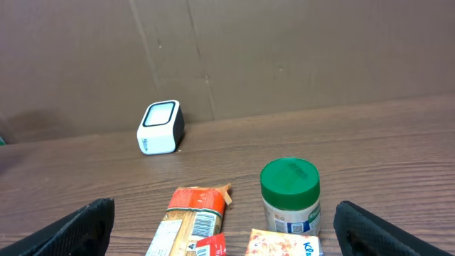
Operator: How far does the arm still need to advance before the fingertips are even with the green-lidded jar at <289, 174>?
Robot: 14 cm
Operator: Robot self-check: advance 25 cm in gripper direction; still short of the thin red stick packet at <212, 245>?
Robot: No
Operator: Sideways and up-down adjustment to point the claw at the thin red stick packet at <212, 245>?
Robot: Left: 2 cm, down: 15 cm
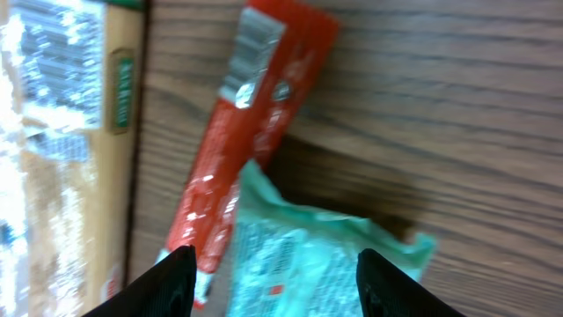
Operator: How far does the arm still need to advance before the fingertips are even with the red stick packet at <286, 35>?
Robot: 4 cm
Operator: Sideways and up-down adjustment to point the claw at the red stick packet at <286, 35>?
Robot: Right: 0 cm, up: 7 cm
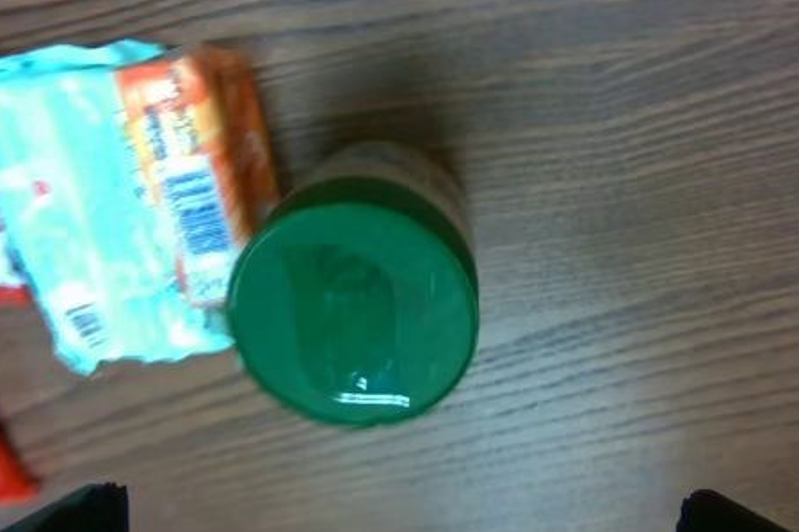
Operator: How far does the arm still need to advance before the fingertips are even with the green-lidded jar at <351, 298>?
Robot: 6 cm
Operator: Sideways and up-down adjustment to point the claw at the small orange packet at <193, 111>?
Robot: Left: 6 cm, up: 5 cm
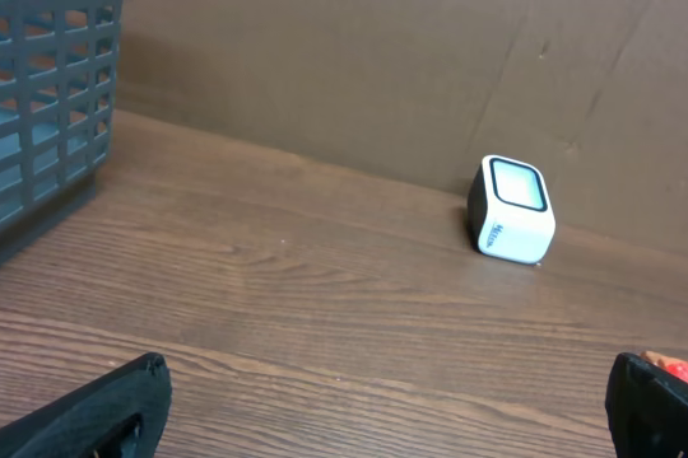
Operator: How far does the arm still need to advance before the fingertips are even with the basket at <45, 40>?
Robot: 21 cm
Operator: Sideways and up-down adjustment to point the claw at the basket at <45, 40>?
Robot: Left: 21 cm, up: 7 cm
